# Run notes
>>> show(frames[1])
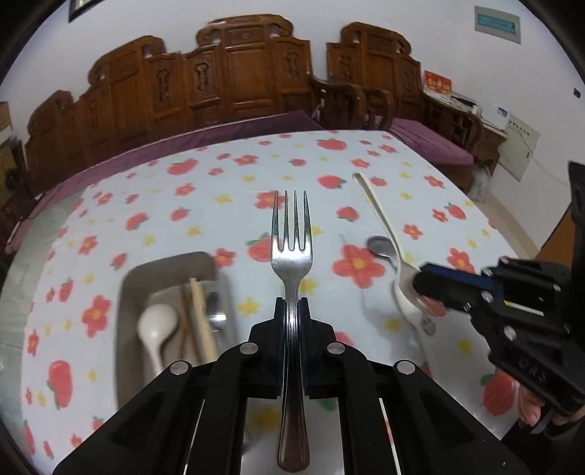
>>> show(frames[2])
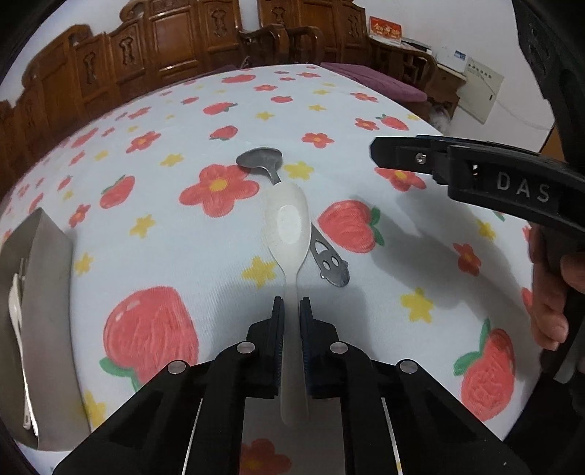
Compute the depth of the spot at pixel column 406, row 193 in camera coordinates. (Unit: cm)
about 19.1 cm
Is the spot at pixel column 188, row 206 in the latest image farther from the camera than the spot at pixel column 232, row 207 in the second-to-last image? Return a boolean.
false
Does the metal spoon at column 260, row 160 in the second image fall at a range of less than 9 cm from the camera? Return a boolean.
false
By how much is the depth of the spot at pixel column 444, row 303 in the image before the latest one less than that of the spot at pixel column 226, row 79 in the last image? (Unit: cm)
28.5 cm
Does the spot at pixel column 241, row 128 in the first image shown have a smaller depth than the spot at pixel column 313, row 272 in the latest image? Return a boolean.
false
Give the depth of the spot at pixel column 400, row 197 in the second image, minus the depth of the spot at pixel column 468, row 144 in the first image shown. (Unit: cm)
-69.1 cm
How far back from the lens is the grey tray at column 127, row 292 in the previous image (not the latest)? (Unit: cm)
about 20.5 cm
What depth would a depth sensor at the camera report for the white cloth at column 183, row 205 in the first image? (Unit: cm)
about 37.4 cm
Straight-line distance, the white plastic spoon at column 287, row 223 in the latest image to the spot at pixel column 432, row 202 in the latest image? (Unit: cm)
about 14.8 cm
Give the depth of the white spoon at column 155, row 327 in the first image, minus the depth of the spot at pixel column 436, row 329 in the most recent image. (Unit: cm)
7.7 cm
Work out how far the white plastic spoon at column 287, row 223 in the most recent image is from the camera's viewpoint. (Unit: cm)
about 15.6 cm
